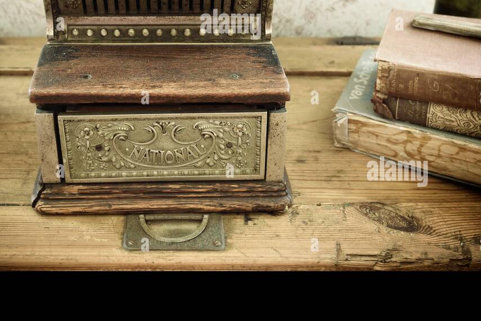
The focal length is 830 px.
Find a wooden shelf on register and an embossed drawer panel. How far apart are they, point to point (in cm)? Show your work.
Wooden shelf on register: at (159, 74), depth ≈ 83.8 cm
Embossed drawer panel: at (163, 146), depth ≈ 84.8 cm
Difference across the image ≈ 7.3 cm
Depth difference = 84.8 - 83.8 = 1.0 cm
Straight-line distance = √(difference across the image² + depth difference²) = √(7.3² + 1.0²) = 7.4 cm
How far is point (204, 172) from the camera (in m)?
0.861
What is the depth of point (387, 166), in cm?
93.4
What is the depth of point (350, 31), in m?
1.271
